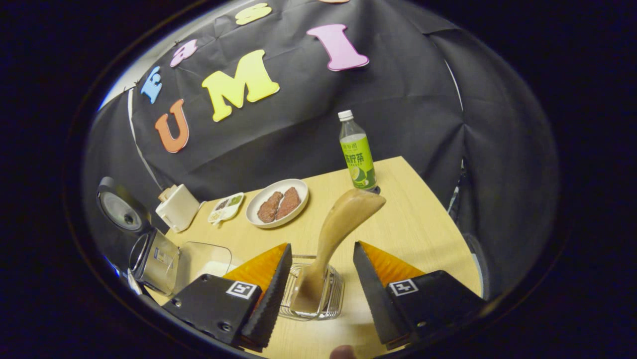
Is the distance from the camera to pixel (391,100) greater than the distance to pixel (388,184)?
yes
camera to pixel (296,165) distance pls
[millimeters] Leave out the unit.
694
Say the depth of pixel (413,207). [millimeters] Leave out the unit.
286
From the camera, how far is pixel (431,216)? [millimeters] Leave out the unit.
248
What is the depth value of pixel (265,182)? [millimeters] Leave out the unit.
742
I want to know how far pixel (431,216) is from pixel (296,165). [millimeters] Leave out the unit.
570
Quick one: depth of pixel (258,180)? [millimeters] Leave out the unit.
737
